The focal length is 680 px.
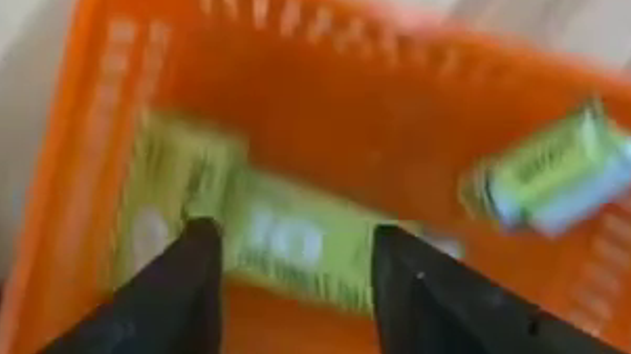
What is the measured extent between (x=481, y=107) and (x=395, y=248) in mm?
153

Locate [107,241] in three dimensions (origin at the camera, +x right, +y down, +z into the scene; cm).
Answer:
(-6.8, 2.1, 21.7)

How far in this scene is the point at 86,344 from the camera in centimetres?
6.6

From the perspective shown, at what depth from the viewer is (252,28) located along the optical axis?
22.2cm

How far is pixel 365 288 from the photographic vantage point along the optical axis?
22.8 centimetres

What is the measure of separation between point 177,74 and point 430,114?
0.289ft

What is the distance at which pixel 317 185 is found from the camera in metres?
0.244

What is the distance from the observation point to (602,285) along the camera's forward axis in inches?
10.34

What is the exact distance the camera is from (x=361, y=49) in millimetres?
228

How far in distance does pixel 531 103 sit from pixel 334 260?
0.088m

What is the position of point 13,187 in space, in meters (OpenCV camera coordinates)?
(-0.110, 0.004, 0.236)

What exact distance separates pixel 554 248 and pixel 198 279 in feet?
0.671

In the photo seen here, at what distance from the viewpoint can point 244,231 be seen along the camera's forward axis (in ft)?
0.725

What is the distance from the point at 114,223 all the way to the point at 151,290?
0.144 meters

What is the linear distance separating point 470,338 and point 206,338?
32mm

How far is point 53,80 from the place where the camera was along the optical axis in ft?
0.751

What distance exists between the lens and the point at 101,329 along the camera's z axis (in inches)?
2.74

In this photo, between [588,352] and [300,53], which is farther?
[300,53]

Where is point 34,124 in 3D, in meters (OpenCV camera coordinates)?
(-0.100, -0.019, 0.232)

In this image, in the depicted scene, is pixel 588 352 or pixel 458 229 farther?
pixel 458 229

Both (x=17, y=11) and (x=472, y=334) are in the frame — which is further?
(x=17, y=11)
